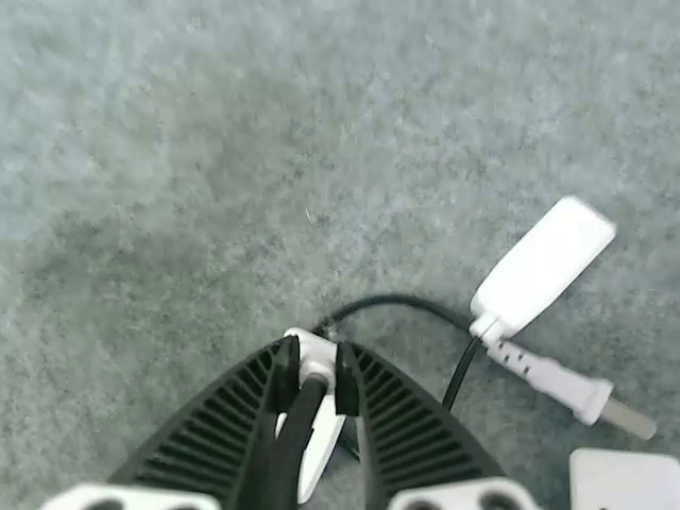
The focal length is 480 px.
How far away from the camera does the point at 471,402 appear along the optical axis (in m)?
0.17

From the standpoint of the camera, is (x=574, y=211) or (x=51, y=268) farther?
(x=51, y=268)

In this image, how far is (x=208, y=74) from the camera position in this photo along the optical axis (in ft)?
0.72

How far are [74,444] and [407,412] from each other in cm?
15.2

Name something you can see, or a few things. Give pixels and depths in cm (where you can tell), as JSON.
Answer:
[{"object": "carpet", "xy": [160, 158], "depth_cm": 21.1}, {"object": "white plug", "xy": [316, 370]}]

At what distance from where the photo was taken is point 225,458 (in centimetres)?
8.3

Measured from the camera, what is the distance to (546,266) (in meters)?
0.16

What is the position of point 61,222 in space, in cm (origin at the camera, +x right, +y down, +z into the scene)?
(-12.5, -1.4, 20.8)

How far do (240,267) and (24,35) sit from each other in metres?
0.17

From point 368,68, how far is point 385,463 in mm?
175

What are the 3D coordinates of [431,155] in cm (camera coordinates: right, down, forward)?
(3.4, -4.2, 20.0)

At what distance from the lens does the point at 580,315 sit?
17.8 centimetres

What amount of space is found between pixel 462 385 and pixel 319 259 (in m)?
0.07

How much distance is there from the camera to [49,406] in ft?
0.62

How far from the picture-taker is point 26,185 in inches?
8.44

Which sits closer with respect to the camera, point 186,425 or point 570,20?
point 186,425

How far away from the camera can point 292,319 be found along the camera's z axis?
7.38 inches

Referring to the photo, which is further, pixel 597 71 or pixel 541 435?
pixel 597 71
